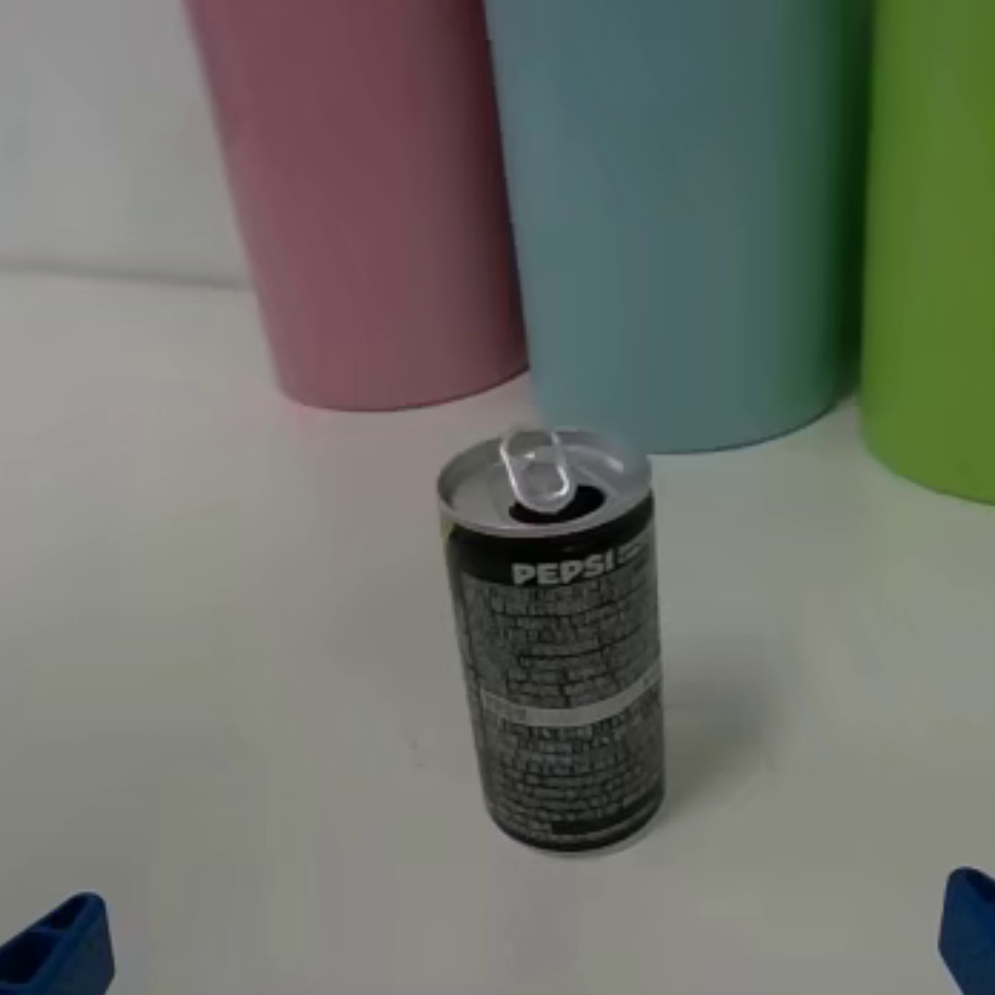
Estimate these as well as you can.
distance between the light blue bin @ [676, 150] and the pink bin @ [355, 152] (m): 0.157
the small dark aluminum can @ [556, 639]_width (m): 0.050
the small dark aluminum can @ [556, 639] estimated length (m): 0.113
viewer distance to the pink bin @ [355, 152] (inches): 20.0
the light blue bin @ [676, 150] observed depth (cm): 43.3
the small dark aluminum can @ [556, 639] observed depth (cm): 26.4
